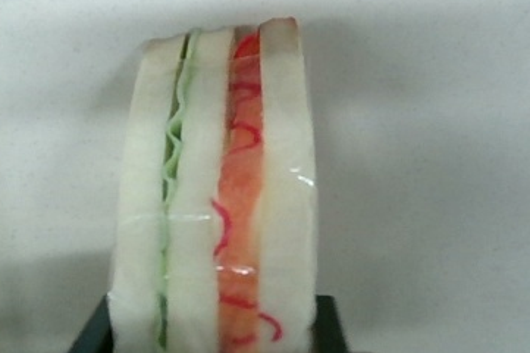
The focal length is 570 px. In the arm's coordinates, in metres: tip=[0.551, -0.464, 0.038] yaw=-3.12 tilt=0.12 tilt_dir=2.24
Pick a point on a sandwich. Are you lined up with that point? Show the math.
Sandwich: pixel (216, 265)
Spot straight below the gripper: (221, 321)
Error right in the image ~ 0.000 m
Error up in the image ~ 0.033 m
Image right, in the arm's axes = (cos(yaw), sin(yaw)) = (cos(-3.12), sin(-3.12)) = (-1.000, -0.022)
Image up, in the arm's axes = (-sin(yaw), cos(yaw)) = (0.022, -1.000)
Move = error right * image right + error up * image up = 0.000 * (-1.000, -0.022) + 0.033 * (0.022, -1.000) = (0.001, -0.033) m
New position = tip + move = (0.551, -0.464) + (0.001, -0.033) = (0.552, -0.497) m
Length of the move = sqrt(0.001**2 + (-0.033)**2) = 0.033 m
Lined up (within 0.02 m)? 0.033 >= 0.02, so no
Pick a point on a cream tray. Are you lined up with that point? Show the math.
Cream tray: pixel (496, 71)
Spot straight below the gripper: (221, 321)
Error right in the image ~ 0.092 m
Error up in the image ~ 0.065 m
Image right, in the arm's axes = (cos(yaw), sin(yaw)) = (cos(-3.12), sin(-3.12)) = (-1.000, -0.022)
Image up, in the arm's axes = (-sin(yaw), cos(yaw)) = (0.022, -1.000)
Move = error right * image right + error up * image up = 0.092 * (-1.000, -0.022) + 0.065 * (0.022, -1.000) = (-0.091, -0.067) m
New position = tip + move = (0.551, -0.464) + (-0.091, -0.067) = (0.460, -0.531) m
Length of the move = sqrt((-0.091)**2 + (-0.067)**2) = 0.113 m
Lined up (within 0.02 m)? 0.113 >= 0.02, so no
